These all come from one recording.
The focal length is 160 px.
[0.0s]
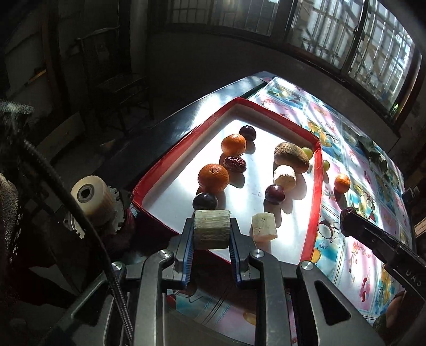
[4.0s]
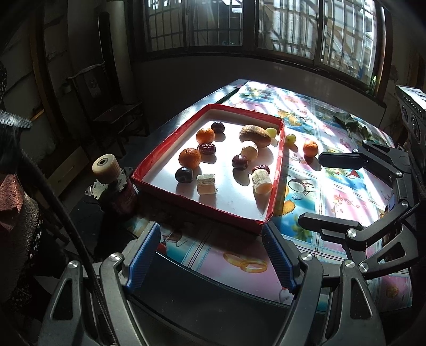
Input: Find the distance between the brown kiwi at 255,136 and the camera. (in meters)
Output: 0.290
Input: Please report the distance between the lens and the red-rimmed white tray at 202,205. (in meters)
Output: 0.192
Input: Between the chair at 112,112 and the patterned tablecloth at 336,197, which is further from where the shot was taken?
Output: chair
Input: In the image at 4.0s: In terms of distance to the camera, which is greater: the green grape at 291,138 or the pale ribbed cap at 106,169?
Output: green grape
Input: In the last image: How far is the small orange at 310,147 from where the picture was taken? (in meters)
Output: 0.285
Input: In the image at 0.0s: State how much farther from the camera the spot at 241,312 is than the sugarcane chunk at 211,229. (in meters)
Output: 0.022
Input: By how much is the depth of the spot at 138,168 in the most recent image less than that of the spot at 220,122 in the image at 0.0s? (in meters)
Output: 0.051
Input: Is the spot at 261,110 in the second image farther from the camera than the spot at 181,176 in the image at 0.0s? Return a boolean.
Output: True
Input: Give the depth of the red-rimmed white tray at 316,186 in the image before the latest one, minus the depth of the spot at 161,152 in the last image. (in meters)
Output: -0.072
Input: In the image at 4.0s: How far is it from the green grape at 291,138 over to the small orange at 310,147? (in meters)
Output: 0.053
